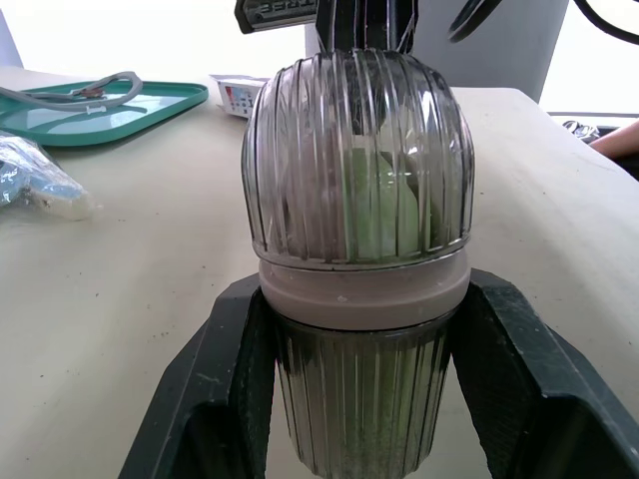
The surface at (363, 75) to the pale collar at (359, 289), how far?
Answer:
0.037 metres
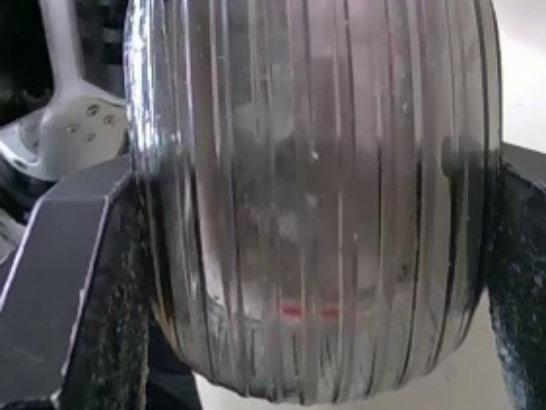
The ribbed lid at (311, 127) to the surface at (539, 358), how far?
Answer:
0.032 metres
